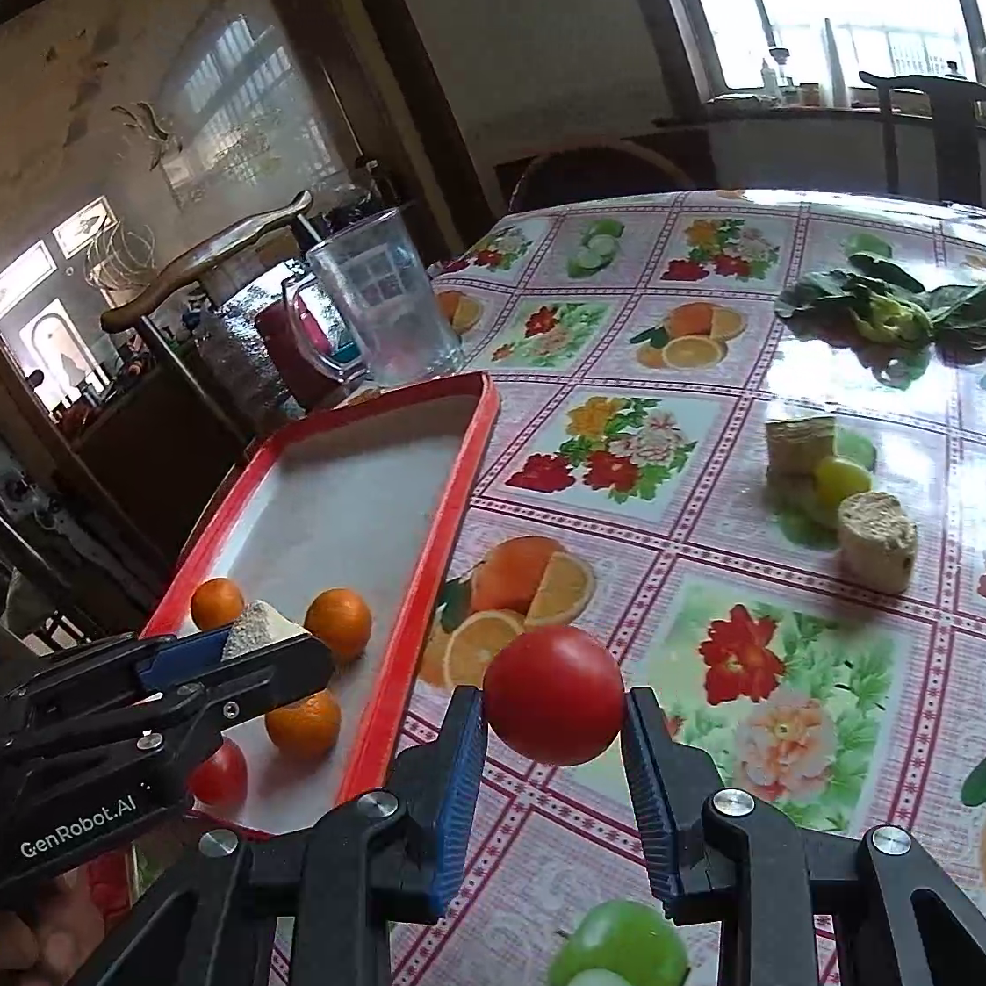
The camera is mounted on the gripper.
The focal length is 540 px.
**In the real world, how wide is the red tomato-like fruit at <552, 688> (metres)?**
about 0.032 m

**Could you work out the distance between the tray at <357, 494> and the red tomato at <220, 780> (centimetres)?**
about 20.8 cm

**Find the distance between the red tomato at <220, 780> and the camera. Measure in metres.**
about 0.197 m

